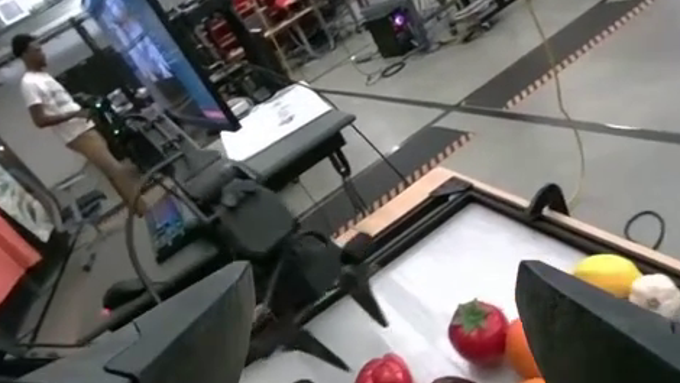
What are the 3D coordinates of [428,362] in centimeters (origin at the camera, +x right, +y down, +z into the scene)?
(11.5, 22.0, 59.5)

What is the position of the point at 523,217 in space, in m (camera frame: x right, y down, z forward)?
(0.285, 0.041, 0.724)

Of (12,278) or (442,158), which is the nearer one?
(442,158)

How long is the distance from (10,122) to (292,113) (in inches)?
208.45

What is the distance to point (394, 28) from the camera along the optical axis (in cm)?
582.6

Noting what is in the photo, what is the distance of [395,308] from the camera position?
2.349ft

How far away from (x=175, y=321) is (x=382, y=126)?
432.8cm

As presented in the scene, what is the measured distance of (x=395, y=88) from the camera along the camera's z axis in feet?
16.709

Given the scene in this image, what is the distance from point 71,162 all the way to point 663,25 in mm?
5958

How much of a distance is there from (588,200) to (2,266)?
4.414 meters

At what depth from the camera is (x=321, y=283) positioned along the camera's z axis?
1.596 ft

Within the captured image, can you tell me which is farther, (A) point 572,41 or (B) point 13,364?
(A) point 572,41

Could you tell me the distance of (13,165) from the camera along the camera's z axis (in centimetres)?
514.5

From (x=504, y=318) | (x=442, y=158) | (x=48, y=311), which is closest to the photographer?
(x=504, y=318)

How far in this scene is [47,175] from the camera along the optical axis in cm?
548.7

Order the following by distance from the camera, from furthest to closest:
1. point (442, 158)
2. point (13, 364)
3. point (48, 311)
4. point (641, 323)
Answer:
point (48, 311)
point (442, 158)
point (13, 364)
point (641, 323)

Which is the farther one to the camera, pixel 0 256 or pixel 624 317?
pixel 0 256

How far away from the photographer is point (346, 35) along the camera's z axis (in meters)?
6.567

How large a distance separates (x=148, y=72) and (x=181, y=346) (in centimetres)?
144.7

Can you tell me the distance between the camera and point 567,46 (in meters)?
3.768

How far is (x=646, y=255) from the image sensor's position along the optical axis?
0.545 meters

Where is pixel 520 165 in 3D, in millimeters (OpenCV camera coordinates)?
(1041, -150, 2693)

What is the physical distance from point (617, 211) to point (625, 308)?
2.251 metres
